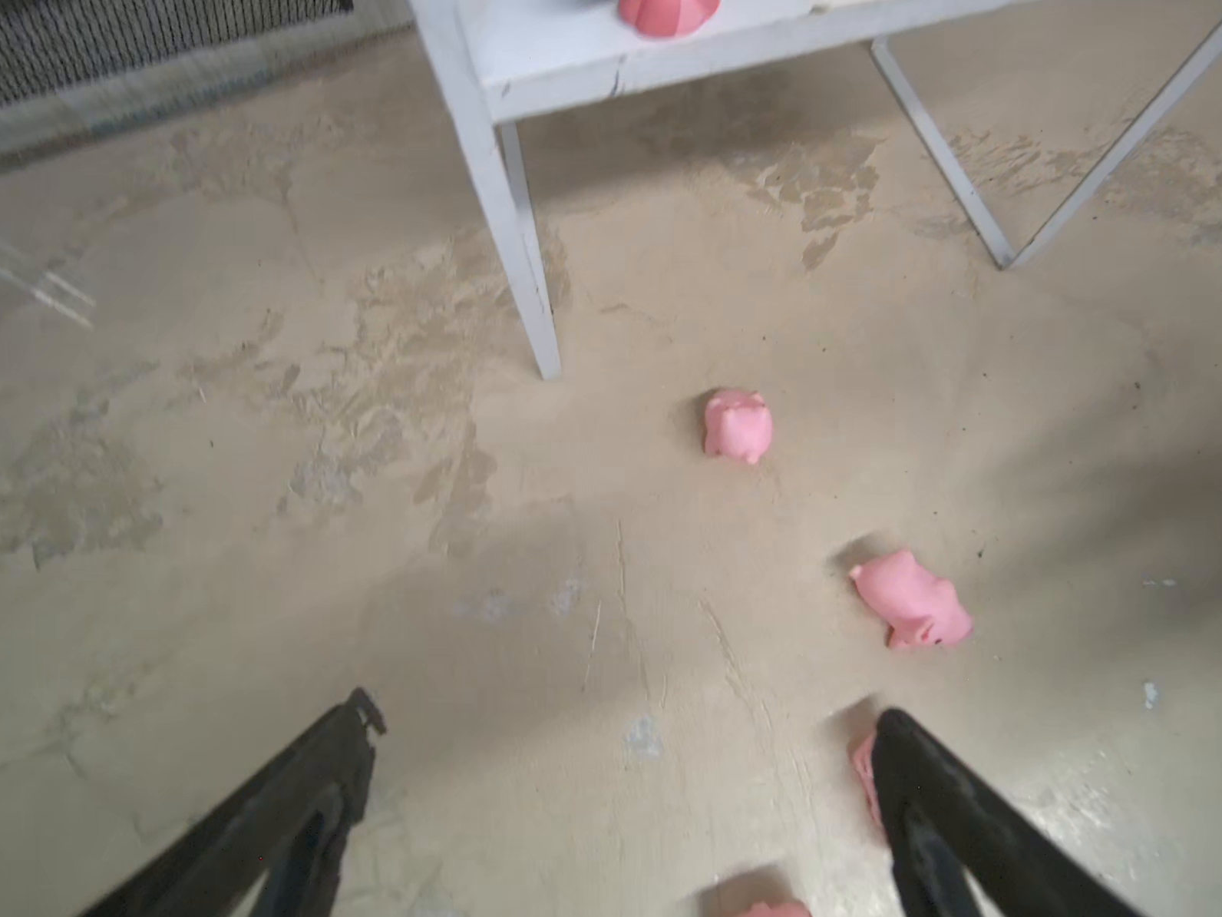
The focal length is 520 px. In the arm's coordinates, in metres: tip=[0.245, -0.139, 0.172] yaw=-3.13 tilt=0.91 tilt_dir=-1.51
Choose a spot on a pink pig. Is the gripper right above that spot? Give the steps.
Pink pig: pixel (923, 612)
Going straight down, the gripper lands at: (638, 719)
Gap right in the picture ≈ 0.124 m
Gap up in the picture ≈ 0.039 m
Picture right, in the arm's axes = (cos(yaw), sin(yaw)) = (cos(-3.13), sin(-3.13)) = (-1.000, -0.012)
Picture up, in the arm's axes = (-sin(yaw), cos(yaw)) = (0.012, -1.000)
Move = gap right × picture right + gap up × picture up = 0.124 × (-1.000, -0.012) + 0.039 × (0.012, -1.000) = (-0.124, -0.040) m
Target = tip + move = (0.245, -0.139) + (-0.124, -0.040) = (0.121, -0.179) m
Length of the move = √((-0.124)² + (-0.040)²) = 0.130 m
Lined up (within 0.02 m)? 0.130 ≥ 0.02, so no
